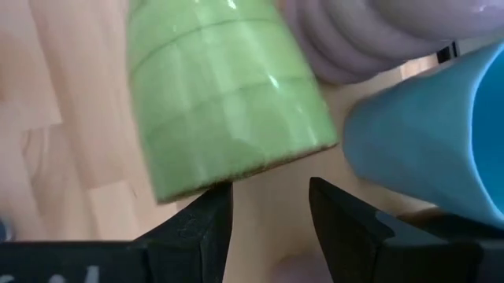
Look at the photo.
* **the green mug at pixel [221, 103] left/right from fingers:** 2 cm to the left
